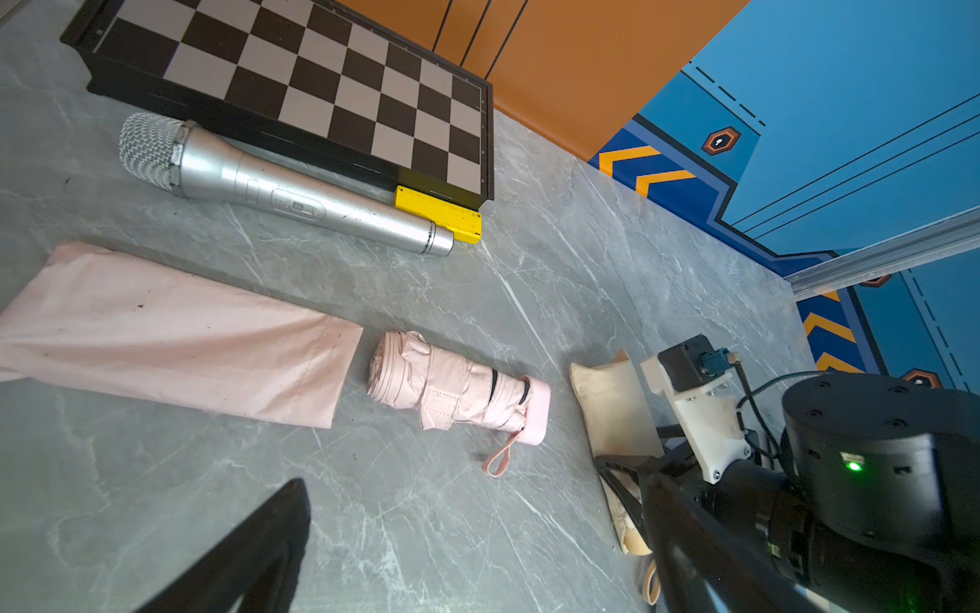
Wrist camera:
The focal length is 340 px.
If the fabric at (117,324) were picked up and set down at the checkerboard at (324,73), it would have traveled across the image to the right.
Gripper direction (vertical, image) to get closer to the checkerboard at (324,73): up.
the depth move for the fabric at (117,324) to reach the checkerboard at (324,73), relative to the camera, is farther
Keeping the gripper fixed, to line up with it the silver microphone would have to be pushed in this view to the right.
